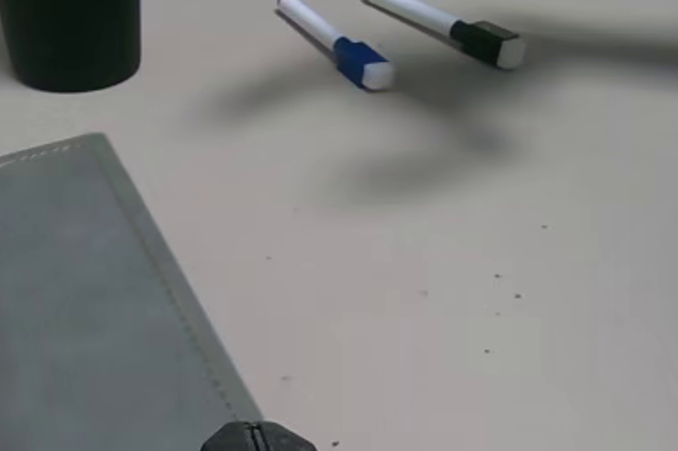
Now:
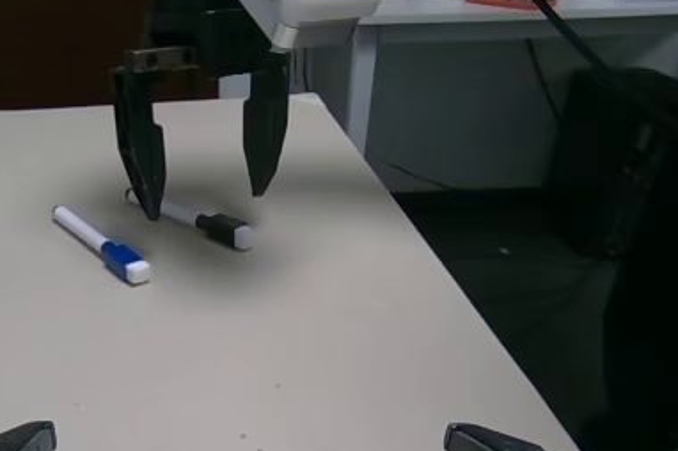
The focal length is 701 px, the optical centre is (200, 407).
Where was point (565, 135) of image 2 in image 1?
out of view
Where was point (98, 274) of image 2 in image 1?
[327, 75]
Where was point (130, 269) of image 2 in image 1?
[369, 71]
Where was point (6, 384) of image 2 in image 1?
[214, 174]
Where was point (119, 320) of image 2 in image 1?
[350, 126]
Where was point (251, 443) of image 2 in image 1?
[507, 282]
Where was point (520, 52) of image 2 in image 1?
out of view
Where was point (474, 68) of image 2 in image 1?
out of view
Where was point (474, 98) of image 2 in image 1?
out of view
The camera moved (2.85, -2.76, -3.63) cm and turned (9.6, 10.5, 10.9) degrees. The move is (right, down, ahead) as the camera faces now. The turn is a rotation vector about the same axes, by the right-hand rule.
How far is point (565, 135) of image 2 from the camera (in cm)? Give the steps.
Same point in image 1: out of view, so can't triangulate
Estimated depth ≈ 200.8 cm
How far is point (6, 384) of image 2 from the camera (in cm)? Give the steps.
Same point in image 1: (214, 174)
Lens distortion: small
Without the rotation = (214, 174) rotated by (-9.6, -10.5, -10.9) degrees = (54, 309)
Parallax in y = 309 - 384 = -75 px
Pixels from centre = 309 - 407 = -98 px
Depth = (focal length × move down - pixels from centre × move ahead) / parallax = (701 × (-2.76) - (-98) × (-3.63)) / (-75) = (-1934.76 - 355.74) / (-75) = -2290.5 / (-75) = 30.5 cm
